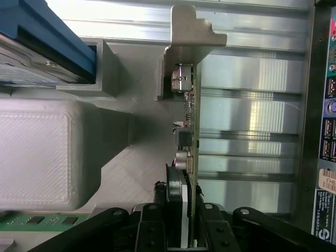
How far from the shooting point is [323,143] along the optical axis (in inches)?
7.06

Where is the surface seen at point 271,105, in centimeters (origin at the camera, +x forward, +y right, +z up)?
(19.7, 9.9, 2.2)

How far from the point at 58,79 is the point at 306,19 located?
0.22 meters

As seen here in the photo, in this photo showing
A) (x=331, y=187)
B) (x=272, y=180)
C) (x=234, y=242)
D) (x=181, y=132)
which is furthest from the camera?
(x=272, y=180)

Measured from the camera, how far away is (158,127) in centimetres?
19.2

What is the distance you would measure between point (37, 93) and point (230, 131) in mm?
182

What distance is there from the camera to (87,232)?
8.5 centimetres

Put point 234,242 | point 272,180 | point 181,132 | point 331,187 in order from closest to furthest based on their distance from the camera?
1. point 234,242
2. point 181,132
3. point 331,187
4. point 272,180

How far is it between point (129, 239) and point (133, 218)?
10 mm

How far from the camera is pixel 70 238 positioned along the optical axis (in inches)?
3.19

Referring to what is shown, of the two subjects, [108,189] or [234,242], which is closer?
[234,242]

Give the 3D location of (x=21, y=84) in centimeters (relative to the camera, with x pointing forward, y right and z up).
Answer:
(16.6, -11.9, 3.6)

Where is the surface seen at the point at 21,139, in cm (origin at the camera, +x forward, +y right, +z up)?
(5.0, -3.5, -0.3)

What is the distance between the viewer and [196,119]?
0.387 feet

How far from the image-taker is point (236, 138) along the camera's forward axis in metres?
0.20

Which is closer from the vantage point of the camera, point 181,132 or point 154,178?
point 181,132

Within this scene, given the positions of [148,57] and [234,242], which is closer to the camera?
[234,242]

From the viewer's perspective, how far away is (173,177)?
5.22 inches

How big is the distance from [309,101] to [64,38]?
0.20 meters

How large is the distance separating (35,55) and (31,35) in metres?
0.01

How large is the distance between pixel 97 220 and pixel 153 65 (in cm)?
13.9

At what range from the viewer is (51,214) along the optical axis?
0.19 meters

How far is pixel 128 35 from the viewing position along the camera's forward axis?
0.627 ft
